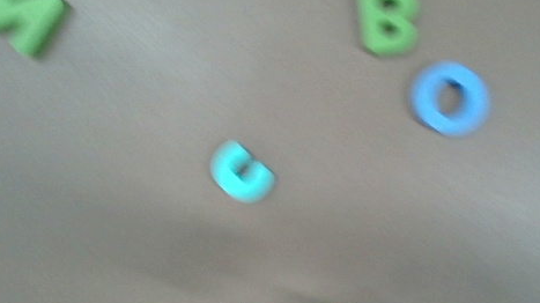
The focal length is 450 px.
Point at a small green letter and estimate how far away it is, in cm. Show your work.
Location: (386, 4)
Opposite edges: (359, 17), (414, 17)
Apparent size = 414 - 359 = 55 px
Real size ≈ 2.7 cm
Distance = focal length × real size / apparent size = 450 × 2.7 / 55 = 22.1 cm
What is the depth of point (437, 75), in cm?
21.4
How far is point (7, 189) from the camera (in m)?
0.215
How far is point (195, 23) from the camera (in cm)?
21.2
